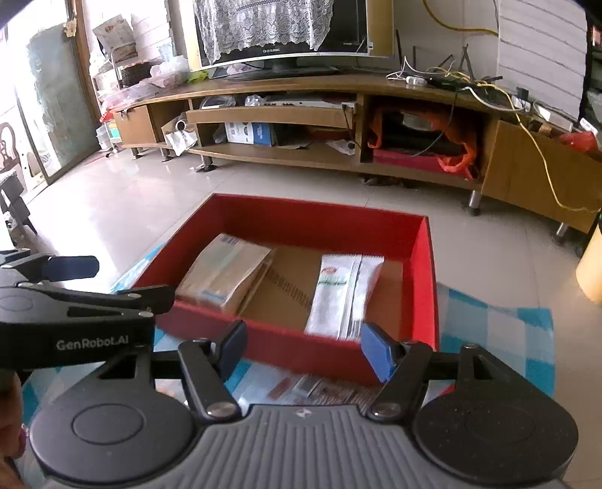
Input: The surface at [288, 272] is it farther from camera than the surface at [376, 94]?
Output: no
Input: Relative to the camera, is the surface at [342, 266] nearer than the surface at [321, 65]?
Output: yes
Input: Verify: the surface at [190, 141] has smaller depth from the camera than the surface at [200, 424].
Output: no
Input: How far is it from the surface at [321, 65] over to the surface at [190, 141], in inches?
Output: 26
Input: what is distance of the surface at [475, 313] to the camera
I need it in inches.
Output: 11
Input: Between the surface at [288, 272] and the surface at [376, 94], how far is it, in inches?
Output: 25
